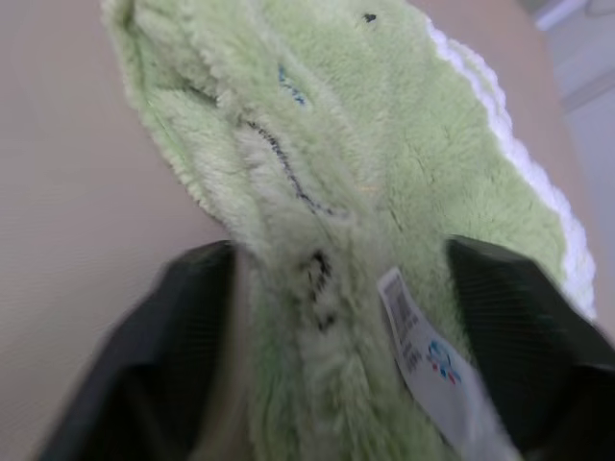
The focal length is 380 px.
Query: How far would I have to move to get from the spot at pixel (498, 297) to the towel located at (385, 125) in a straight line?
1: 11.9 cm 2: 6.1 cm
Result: 2: 6.1 cm
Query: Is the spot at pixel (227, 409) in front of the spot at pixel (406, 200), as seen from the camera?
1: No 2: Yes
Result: 2: Yes
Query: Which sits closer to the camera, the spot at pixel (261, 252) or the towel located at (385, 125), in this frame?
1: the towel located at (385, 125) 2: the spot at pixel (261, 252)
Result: 2: the spot at pixel (261, 252)
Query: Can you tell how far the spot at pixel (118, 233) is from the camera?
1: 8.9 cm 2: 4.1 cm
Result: 1: 8.9 cm
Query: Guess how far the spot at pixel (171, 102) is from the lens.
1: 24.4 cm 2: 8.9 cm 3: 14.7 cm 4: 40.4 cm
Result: 2: 8.9 cm
